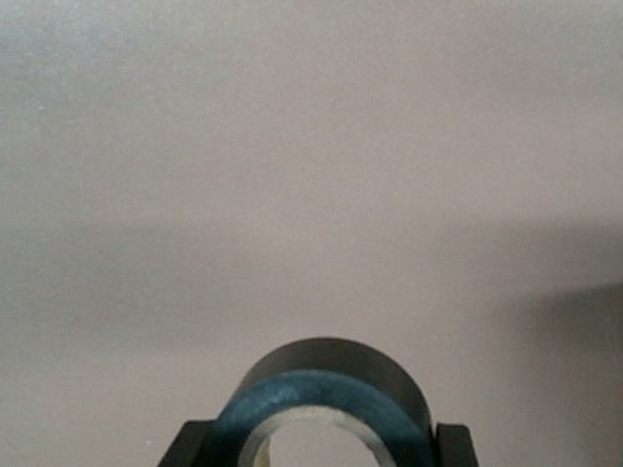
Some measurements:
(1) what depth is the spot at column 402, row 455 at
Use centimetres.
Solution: 14 cm
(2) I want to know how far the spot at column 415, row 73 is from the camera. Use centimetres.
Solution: 26 cm
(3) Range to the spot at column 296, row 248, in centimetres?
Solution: 29 cm
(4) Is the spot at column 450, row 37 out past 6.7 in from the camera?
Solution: yes
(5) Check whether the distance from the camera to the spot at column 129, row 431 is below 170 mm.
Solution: no
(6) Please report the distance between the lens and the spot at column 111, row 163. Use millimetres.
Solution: 290 mm
